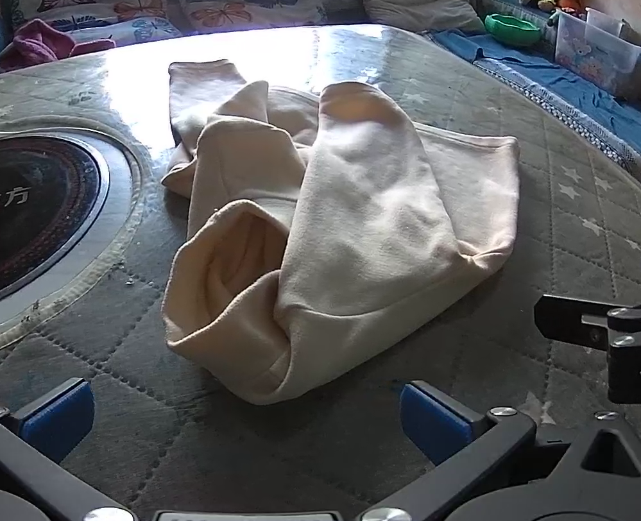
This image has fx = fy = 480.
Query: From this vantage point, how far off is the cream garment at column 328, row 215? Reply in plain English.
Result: Somewhere near 25.7 cm.
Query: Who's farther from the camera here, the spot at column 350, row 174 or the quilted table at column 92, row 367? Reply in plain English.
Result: My answer is the spot at column 350, row 174.
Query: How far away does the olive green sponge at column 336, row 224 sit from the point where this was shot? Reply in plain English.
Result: There isn't an olive green sponge in this view.
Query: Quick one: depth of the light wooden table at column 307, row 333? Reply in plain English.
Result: I'd need a view that shows the light wooden table, and this one doesn't.
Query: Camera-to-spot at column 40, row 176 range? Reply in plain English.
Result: It's 32.9 cm away.
